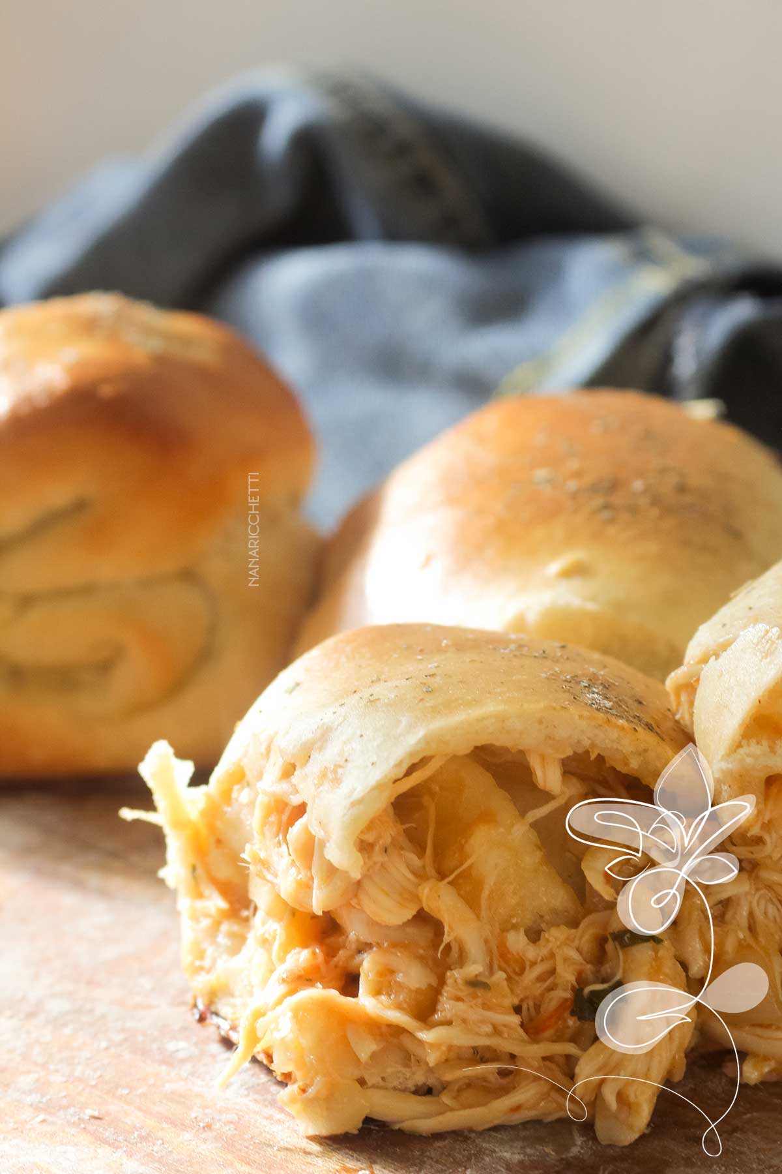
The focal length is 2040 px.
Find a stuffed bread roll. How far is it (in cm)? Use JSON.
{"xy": [422, 878], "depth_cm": 27.5}
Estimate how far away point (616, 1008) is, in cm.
27.5
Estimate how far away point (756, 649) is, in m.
0.273
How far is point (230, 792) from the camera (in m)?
0.302
